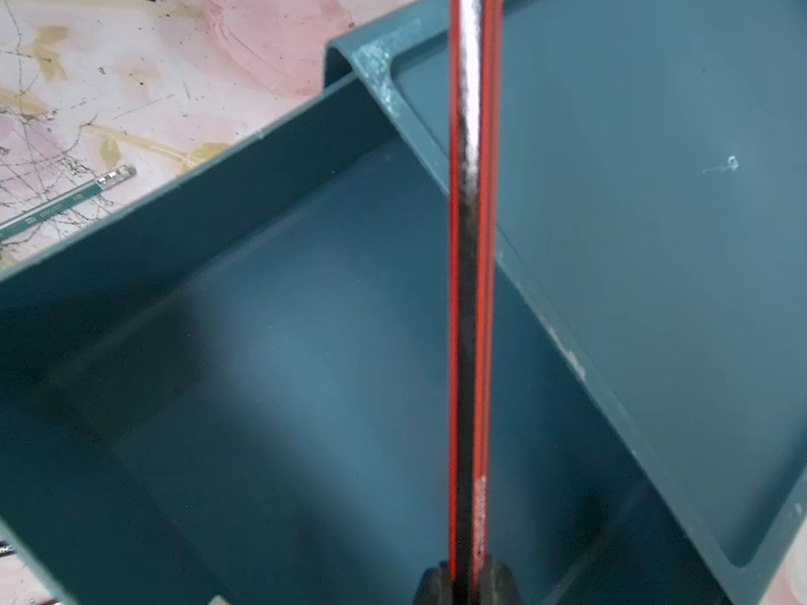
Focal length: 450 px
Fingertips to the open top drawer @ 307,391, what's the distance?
About 0.096m from the open top drawer @ 307,391.

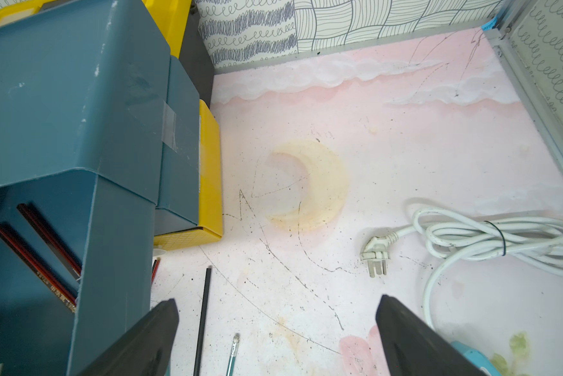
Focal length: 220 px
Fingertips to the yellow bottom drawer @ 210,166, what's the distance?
About 0.268m from the yellow bottom drawer @ 210,166.

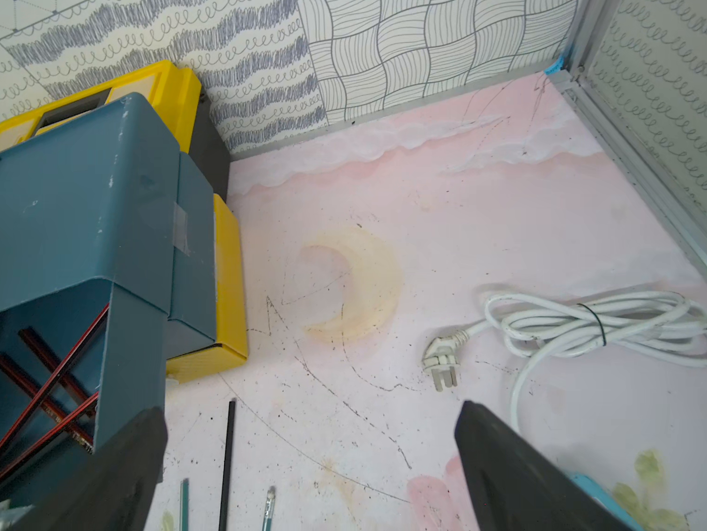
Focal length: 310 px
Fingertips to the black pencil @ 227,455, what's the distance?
About 0.303m from the black pencil @ 227,455.

